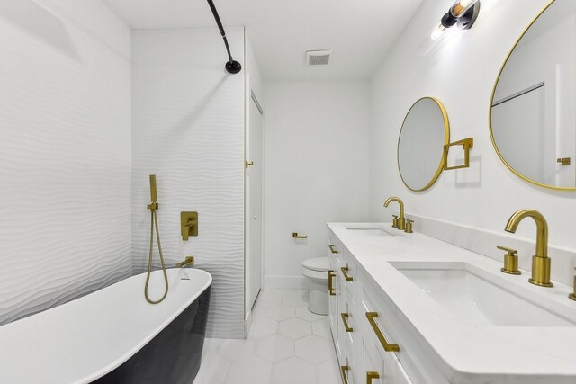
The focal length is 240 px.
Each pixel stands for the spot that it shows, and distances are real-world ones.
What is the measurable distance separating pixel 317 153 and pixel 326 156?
0.34 ft

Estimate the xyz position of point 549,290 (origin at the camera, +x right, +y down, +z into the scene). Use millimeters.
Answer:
(739, 280, 676)

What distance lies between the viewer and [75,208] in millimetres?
1405

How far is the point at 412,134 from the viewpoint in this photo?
173cm

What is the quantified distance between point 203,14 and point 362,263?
1.90m

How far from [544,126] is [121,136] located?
2313mm

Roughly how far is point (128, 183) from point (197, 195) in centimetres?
54

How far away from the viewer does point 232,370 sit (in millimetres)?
1503

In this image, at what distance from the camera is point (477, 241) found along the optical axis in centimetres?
107

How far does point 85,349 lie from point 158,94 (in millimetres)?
1688

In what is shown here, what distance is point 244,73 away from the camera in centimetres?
181

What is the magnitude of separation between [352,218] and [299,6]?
198cm

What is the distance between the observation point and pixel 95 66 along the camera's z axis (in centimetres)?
156

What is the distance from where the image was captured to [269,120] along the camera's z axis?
8.78ft

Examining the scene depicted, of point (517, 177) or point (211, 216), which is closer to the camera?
point (517, 177)

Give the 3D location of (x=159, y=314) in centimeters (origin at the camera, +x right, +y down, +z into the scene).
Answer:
(-87, 83, 163)

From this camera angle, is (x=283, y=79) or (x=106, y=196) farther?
(x=283, y=79)

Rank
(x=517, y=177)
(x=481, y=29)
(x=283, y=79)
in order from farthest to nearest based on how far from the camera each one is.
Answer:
(x=283, y=79), (x=481, y=29), (x=517, y=177)

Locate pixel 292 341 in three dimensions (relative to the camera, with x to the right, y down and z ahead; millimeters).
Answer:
(37, 1116, 1786)

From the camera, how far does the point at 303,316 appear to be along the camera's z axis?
84.2 inches

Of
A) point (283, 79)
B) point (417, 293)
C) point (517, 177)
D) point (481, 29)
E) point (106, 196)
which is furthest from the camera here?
point (283, 79)

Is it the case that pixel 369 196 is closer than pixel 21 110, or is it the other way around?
pixel 21 110

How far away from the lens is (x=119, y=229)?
1.75 metres
